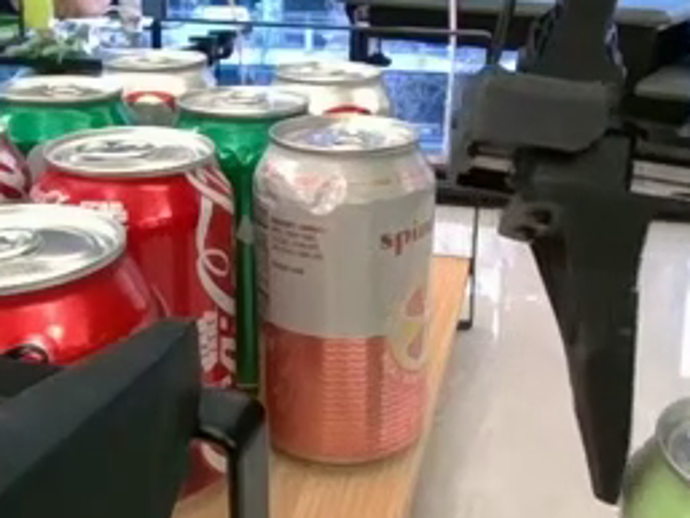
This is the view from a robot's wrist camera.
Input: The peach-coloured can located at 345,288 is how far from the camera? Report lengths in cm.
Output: 30.8
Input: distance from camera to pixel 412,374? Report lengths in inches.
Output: 13.1
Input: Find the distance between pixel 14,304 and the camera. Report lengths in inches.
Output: 7.6
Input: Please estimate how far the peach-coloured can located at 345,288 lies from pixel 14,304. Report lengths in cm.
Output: 13.7
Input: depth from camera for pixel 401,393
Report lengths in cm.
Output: 33.2
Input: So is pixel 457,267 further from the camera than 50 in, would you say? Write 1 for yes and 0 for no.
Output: 0
